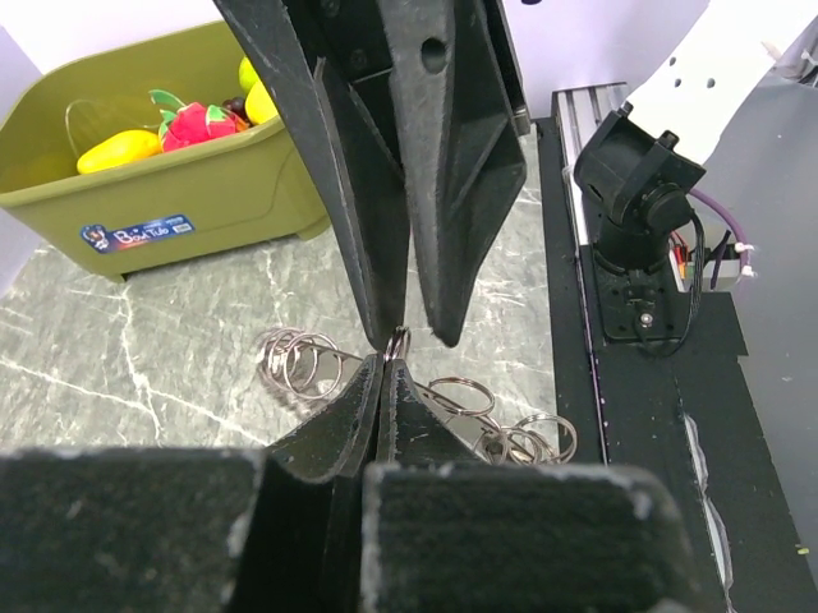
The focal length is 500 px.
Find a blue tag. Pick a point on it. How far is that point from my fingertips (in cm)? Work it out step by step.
Where the fingertips would meet: pixel (387, 369), depth ≈ 14.9 cm
Blue tag: pixel (109, 242), depth ≈ 55.2 cm
Forward = object depth - fingertip depth = 55.2 - 14.9 = 40.3 cm
Right of the fingertips ≈ -32.6 cm
Down from the fingertips ≈ -9.3 cm
Straight-line distance = √(forward² + right² + down²) = √(40.3² + (-32.6)² + (-9.3)²) = 52.7 cm
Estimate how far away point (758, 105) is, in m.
0.58
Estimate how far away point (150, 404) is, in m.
0.51
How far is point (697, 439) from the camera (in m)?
0.38
